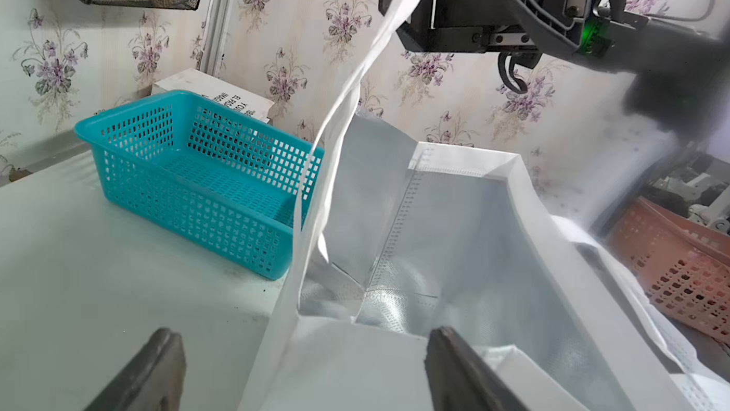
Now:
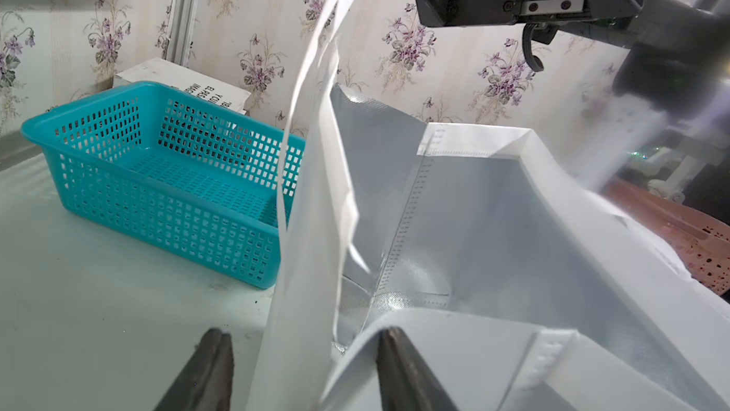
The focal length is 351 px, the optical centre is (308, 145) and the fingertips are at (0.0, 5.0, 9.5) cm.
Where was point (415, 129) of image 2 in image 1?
[407, 146]
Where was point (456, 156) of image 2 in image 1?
[445, 172]
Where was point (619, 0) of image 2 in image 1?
[556, 40]
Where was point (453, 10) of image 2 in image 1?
[433, 38]
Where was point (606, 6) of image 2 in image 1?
[546, 44]
